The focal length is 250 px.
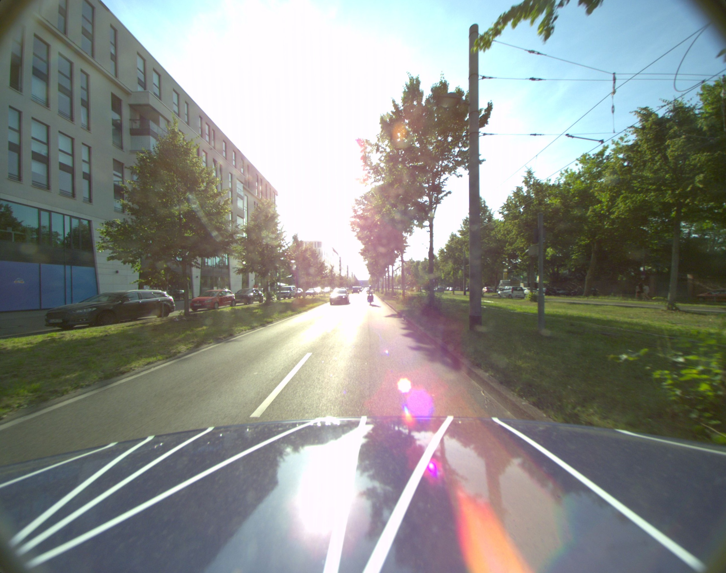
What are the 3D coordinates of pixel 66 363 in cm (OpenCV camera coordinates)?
(-666, 167, 570)

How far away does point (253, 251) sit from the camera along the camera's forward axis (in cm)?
2039

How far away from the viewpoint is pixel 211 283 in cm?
3605

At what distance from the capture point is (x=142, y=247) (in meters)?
9.91

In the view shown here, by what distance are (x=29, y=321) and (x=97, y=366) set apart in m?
14.0

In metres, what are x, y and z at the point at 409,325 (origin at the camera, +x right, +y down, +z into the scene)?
(1.82, 1.45, 10.35)

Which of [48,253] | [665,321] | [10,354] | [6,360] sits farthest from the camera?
[48,253]

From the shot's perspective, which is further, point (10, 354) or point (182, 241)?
point (182, 241)

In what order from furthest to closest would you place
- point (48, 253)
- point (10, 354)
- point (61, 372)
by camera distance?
point (48, 253) → point (10, 354) → point (61, 372)

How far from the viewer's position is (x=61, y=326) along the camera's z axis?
9397 millimetres

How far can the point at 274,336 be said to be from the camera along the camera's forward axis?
9.14 m

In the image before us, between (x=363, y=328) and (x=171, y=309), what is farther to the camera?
(x=171, y=309)

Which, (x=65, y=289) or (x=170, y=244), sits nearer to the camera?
(x=170, y=244)

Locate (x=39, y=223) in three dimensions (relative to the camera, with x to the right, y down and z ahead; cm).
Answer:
(-2174, -442, 1705)

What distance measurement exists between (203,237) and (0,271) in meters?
14.8

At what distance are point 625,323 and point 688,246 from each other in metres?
47.5

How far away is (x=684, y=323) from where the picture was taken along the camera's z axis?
10.3 meters

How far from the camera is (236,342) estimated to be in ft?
27.0

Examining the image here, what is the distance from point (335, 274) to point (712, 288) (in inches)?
2195

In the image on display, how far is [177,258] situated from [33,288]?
1518cm

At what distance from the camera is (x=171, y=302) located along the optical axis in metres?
13.9

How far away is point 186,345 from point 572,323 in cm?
1381

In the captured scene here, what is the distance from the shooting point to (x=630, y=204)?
12781mm
